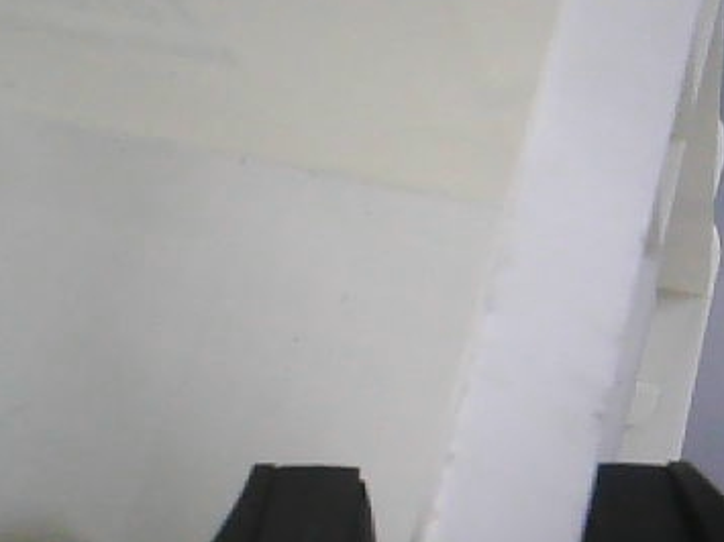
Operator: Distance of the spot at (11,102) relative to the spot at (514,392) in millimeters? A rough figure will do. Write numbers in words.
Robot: Three hundred fifty-eight millimetres.
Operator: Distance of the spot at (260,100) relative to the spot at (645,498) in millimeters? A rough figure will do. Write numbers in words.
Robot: Two hundred forty-eight millimetres.
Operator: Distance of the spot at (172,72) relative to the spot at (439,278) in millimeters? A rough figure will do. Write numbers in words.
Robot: One hundred eleven millimetres.
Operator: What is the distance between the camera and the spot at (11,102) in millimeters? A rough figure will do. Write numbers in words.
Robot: Four hundred five millimetres.
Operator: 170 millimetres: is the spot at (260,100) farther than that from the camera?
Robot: Yep.
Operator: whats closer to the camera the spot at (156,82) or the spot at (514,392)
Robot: The spot at (514,392).
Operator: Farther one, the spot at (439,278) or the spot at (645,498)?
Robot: The spot at (439,278).
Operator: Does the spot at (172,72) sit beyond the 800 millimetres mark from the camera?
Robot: Nope.
